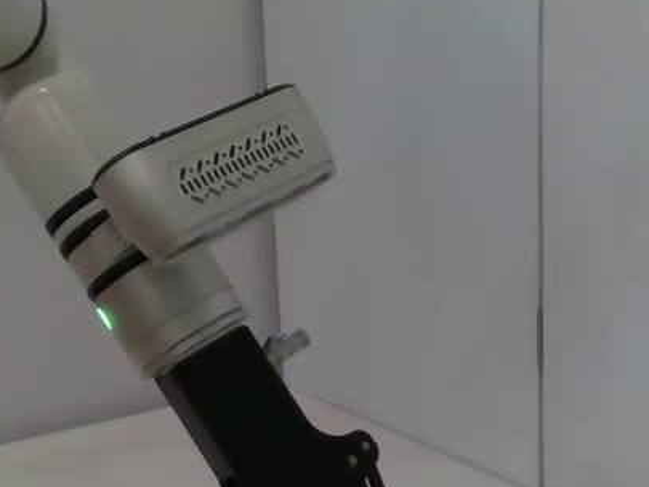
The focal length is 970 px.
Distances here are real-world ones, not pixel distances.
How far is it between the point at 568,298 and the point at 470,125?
0.542ft

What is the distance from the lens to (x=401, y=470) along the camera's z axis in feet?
2.787

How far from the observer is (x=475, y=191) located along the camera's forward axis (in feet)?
2.602

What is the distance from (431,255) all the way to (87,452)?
0.375 metres

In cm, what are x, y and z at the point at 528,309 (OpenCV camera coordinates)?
(16.1, 5.3, 76.1)

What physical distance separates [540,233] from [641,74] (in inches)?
5.86

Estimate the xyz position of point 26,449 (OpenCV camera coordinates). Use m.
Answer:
(-0.282, 0.195, 0.930)

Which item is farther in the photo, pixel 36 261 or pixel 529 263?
pixel 36 261

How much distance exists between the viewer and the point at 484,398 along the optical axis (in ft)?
2.688

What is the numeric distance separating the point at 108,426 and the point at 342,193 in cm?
33.6

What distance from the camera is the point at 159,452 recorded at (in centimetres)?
91.3

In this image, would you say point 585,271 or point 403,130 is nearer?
point 585,271

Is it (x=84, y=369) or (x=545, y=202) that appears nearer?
(x=545, y=202)

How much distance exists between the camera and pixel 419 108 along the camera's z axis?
841 mm

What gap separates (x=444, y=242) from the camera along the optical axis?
2.744 feet

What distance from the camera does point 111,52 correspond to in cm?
97.2

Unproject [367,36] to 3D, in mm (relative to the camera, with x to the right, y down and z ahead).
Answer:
(40, -189, 890)

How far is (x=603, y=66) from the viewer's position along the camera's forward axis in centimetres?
66.7

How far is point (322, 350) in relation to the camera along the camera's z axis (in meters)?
1.033

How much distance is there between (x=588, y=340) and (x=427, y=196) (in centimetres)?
20.8

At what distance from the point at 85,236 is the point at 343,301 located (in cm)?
55.3
